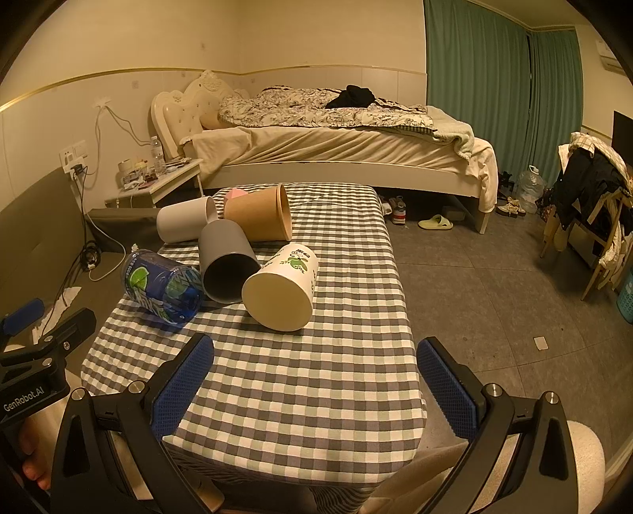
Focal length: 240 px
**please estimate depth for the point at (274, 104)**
1544 mm

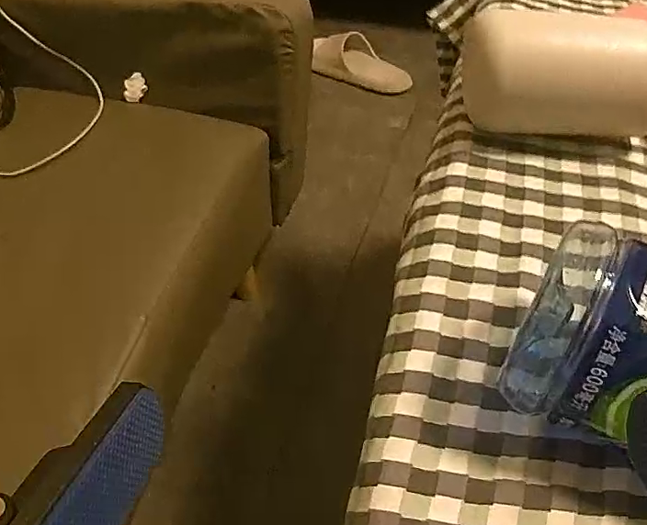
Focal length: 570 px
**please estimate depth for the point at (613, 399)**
147 mm

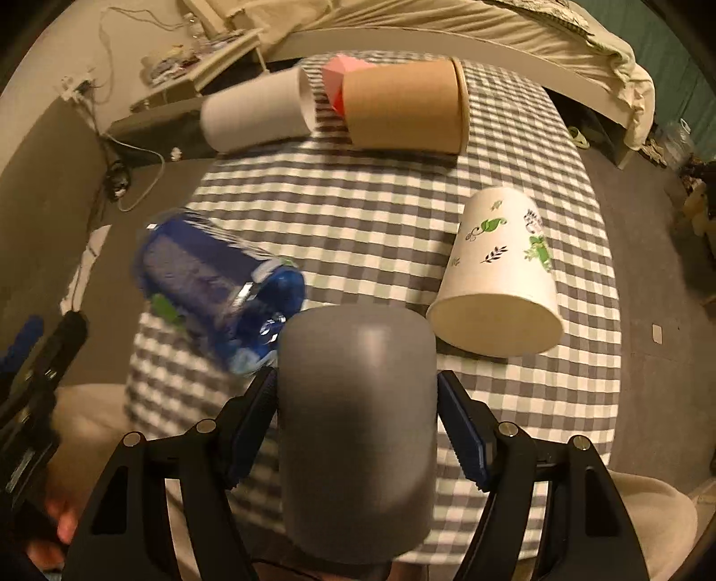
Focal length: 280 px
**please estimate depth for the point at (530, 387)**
142 mm

